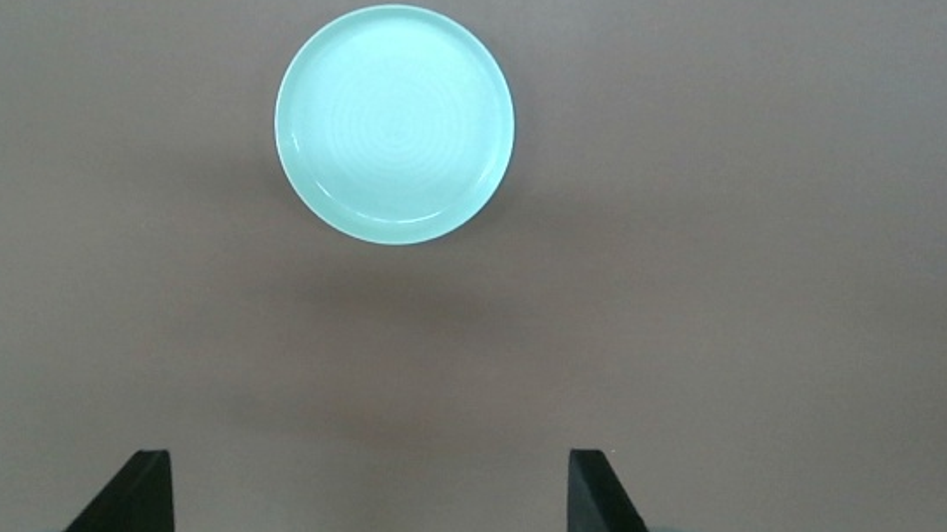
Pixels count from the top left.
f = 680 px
Prompt: Relative to the claw's center line in the wrist camera, how far up or down is the green plate @ (395, 124) in m?
Response: 0.098 m up.

Prompt: Is the gripper going to be short of the green plate @ (395, 124) even after moving 0.2 m in the direction it points? Write 1 for yes and 0 for no.
Response: 1

